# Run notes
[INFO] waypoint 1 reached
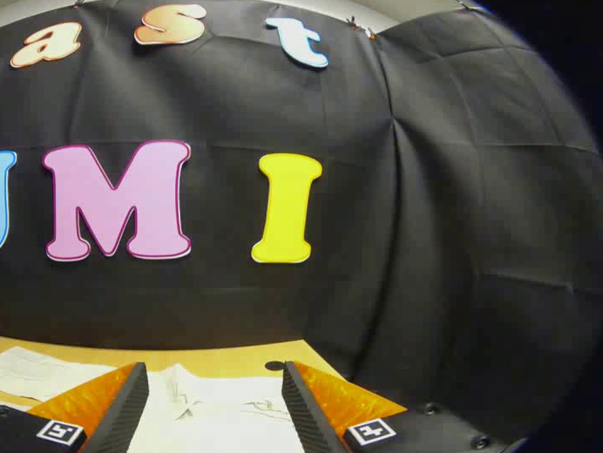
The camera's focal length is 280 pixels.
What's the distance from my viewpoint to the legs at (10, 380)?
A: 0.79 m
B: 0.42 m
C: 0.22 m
C
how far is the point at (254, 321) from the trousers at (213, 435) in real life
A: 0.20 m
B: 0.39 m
B
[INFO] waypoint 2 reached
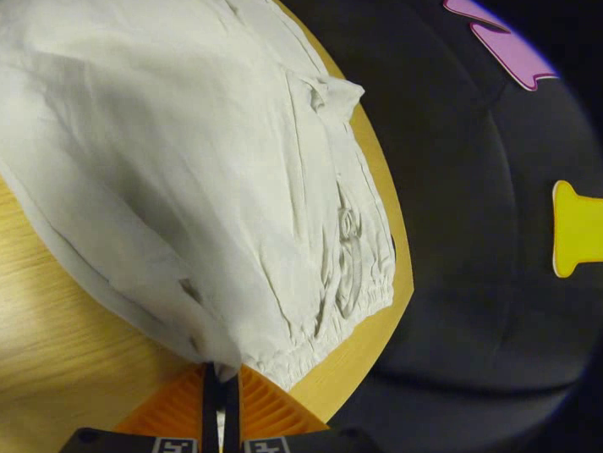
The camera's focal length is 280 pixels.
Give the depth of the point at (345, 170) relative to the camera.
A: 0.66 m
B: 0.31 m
B
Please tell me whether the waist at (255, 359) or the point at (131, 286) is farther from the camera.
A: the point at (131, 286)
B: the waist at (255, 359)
B
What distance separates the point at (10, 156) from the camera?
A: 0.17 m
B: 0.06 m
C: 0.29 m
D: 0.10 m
B
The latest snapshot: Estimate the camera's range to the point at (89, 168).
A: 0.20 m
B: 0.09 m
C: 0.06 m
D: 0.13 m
B
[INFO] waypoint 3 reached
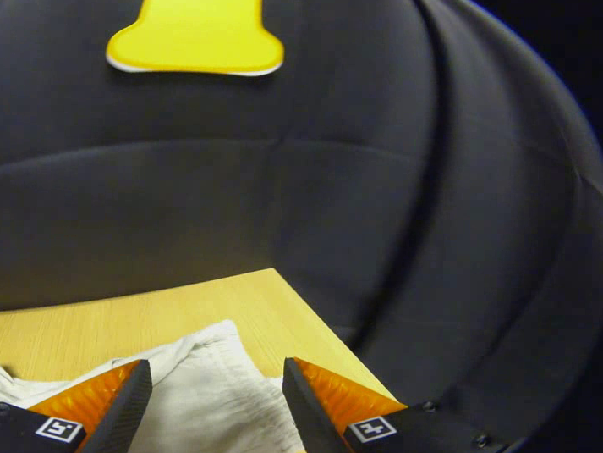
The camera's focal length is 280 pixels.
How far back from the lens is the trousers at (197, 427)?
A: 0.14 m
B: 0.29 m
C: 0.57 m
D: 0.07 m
A
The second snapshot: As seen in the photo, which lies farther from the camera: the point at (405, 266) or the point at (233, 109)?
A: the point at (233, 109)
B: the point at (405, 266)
B
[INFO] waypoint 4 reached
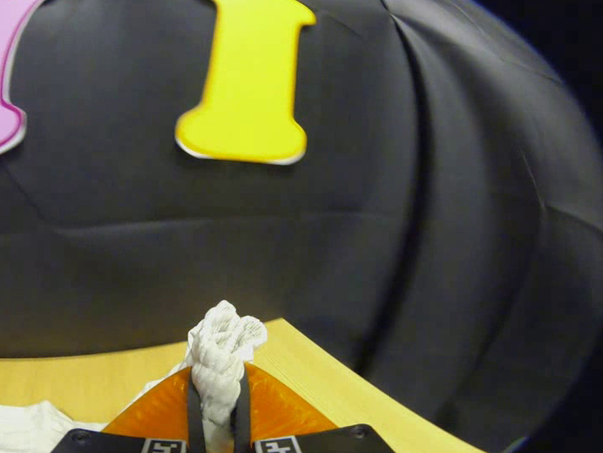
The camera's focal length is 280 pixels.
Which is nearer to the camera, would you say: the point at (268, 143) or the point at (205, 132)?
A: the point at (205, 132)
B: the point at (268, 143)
A
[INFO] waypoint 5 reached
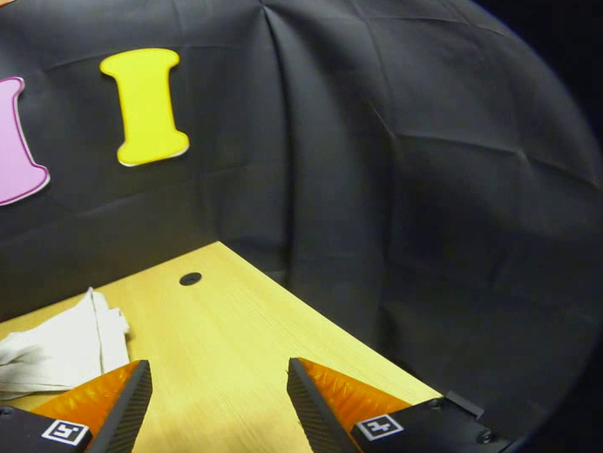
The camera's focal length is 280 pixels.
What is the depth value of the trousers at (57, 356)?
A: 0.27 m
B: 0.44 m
A
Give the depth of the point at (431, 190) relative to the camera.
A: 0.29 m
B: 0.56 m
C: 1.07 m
B
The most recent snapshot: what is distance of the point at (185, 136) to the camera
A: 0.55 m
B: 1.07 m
A
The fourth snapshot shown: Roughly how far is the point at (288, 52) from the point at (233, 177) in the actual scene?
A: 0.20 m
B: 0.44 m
A
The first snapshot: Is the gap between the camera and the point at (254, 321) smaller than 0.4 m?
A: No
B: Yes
A
